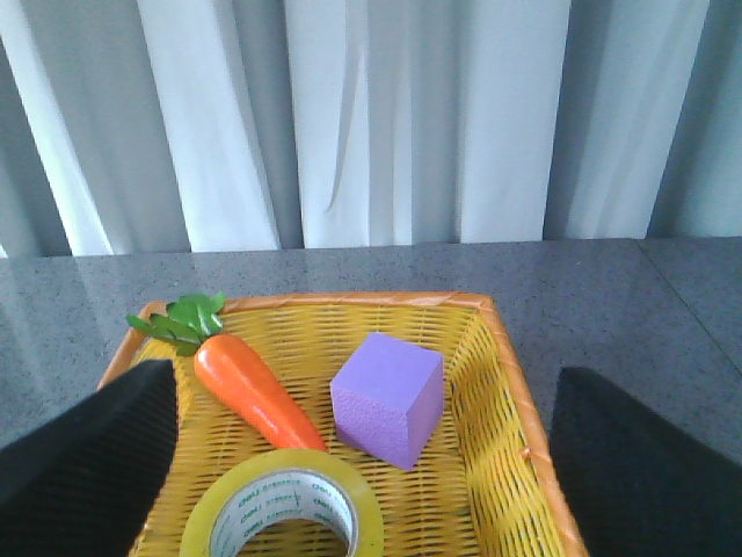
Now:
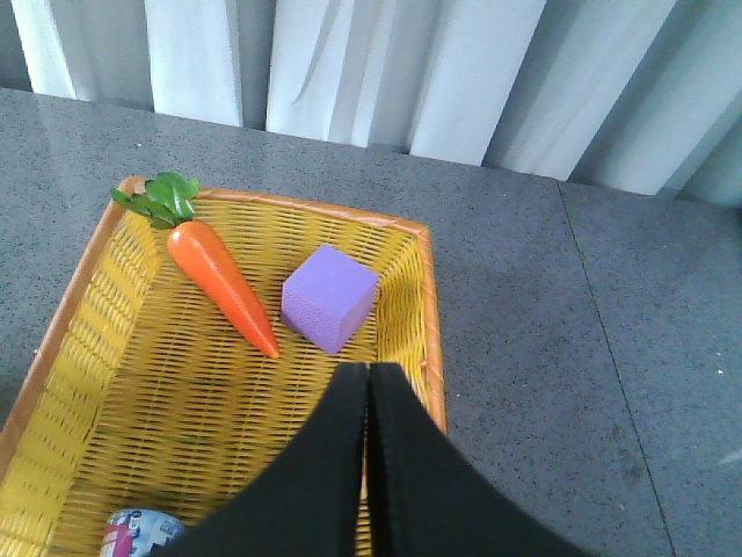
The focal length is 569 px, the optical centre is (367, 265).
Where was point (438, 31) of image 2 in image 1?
[460, 106]
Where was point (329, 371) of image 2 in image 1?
[409, 492]
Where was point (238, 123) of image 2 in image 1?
[275, 246]
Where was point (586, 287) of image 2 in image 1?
[711, 343]
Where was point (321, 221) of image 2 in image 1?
[365, 312]
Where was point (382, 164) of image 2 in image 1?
[432, 256]
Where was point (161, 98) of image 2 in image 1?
[196, 235]
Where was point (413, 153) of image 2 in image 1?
[464, 241]
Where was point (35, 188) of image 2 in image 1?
[67, 342]
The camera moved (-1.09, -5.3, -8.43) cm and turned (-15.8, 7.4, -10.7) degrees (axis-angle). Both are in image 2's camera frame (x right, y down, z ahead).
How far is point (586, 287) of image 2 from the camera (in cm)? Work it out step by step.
Same point in image 1: (711, 343)
Lens distortion: small
With the camera's turn undone = (711, 343) rotated by (15.8, -7.4, 10.7) degrees = (609, 237)
Disparity in y = 237 − 287 = -50 px
Pixels from centre = 237 − 265 = -28 px
Depth = (focal length × move down − pixels from centre × move ahead) ÷ disparity = (569 × (-5.3) − (-28) × (-8.43)) ÷ (-50) = (-3015.7 − 236.04) ÷ (-50) = -3251.74 ÷ (-50) = 65.0 cm
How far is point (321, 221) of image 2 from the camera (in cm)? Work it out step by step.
Same point in image 1: (365, 312)
Lens distortion: small
With the camera's turn undone = (365, 312) rotated by (15.8, -7.4, 10.7) degrees = (296, 146)
Disparity in y = 146 − 221 = -75 px
Pixels from centre = 146 − 265 = -119 px
Depth = (focal length × move down − pixels from centre × move ahead) ÷ disparity = (569 × (-5.3) − (-119) × (-8.43)) ÷ (-75) = (-3015.7 − 1003.17) ÷ (-75) = -4018.87 ÷ (-75) = 53.6 cm
